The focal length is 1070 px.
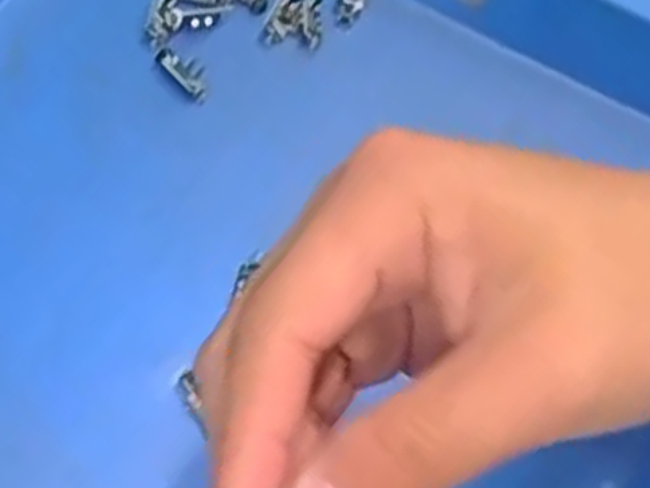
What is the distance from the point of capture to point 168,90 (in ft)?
1.331

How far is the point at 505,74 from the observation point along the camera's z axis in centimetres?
44.6

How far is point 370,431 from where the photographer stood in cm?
21.2

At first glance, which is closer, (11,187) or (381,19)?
(11,187)

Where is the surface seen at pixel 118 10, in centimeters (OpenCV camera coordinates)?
(-8.3, -9.4, 42.6)

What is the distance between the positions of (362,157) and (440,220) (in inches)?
0.85

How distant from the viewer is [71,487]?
0.330 m

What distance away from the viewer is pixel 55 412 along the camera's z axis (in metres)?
0.339

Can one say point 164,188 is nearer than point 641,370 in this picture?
No

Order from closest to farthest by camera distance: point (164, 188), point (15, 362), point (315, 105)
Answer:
point (15, 362), point (164, 188), point (315, 105)

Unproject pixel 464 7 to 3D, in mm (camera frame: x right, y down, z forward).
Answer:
(55, -95, 443)

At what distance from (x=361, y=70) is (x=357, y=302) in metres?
0.232

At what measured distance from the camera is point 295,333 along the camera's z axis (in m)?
0.211

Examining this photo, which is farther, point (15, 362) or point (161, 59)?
point (161, 59)

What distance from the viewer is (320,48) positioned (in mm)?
432

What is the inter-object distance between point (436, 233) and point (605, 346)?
1.52 inches

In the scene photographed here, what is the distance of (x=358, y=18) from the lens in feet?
1.443

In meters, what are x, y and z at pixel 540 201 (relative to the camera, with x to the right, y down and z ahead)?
(0.044, -0.008, 0.225)

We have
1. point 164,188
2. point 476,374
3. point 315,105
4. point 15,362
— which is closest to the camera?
point 476,374

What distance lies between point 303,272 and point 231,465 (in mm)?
41

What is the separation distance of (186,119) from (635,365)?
0.225 meters

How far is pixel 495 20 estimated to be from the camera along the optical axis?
44.2 centimetres

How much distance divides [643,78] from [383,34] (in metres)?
0.101
